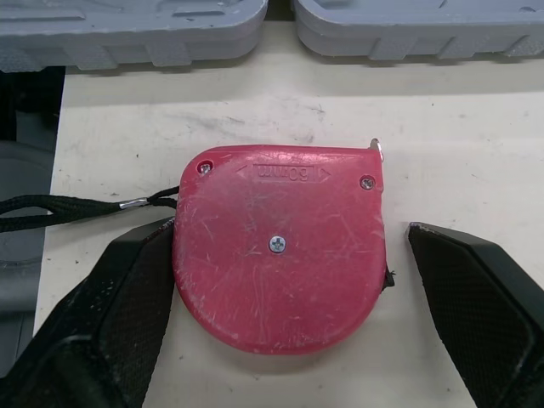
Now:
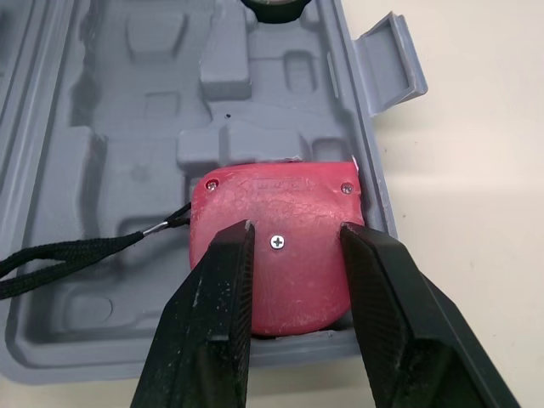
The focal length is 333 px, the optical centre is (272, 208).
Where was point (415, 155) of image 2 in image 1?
out of view
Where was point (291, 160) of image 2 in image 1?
moved
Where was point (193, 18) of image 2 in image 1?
out of view
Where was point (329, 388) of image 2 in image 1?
out of view
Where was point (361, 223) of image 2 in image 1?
on the gripper
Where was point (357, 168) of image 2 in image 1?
moved
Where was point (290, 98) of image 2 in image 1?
out of view
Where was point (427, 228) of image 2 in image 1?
out of view
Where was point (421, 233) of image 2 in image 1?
out of view
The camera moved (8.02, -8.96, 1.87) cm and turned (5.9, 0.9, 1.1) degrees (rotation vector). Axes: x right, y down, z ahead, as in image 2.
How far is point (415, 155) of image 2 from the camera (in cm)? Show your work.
Match in image 1: out of view, so can't triangulate
Depth by eye: about 14.2 cm
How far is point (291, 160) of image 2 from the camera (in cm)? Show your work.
Match in image 1: it moved, so can't triangulate
Depth by eye: about 11.6 cm
